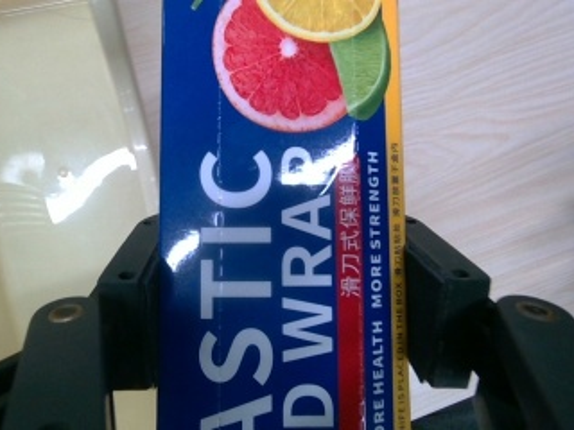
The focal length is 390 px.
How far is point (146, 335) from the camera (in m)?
0.073
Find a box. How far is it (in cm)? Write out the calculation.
Position in the image: (282, 217)
Opposite edges: (160, 215), (402, 215)
Span in pixels = 402 - 160 = 242 px
Physical span: about 5.1 cm
Depth = focal length * physical span / span in pixels = 390 * 5.1 / 242 = 8.2 cm
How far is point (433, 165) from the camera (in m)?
0.378
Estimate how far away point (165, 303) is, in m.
0.080
